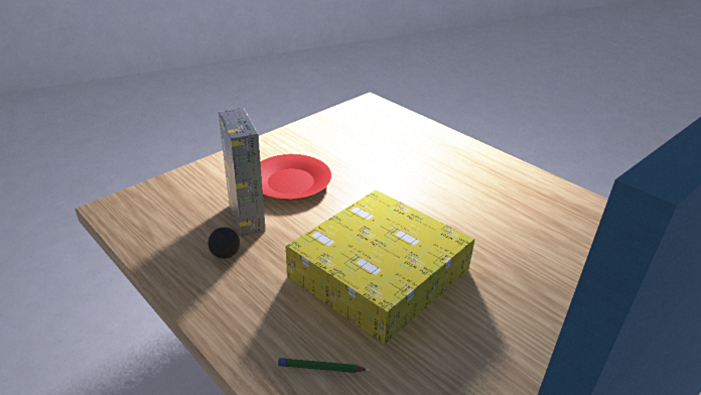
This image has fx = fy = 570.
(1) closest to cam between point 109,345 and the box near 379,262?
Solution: the box near 379,262
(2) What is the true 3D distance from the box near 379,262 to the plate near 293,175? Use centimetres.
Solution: around 33.4 centimeters
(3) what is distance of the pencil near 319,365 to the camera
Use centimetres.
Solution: around 68.5 centimeters
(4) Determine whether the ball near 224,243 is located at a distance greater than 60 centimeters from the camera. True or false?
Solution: true
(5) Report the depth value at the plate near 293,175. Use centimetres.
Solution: around 104.1 centimeters
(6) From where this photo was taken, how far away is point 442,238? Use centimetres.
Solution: around 81.5 centimeters
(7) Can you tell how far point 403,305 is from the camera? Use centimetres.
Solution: around 72.1 centimeters
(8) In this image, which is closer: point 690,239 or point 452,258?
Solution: point 690,239
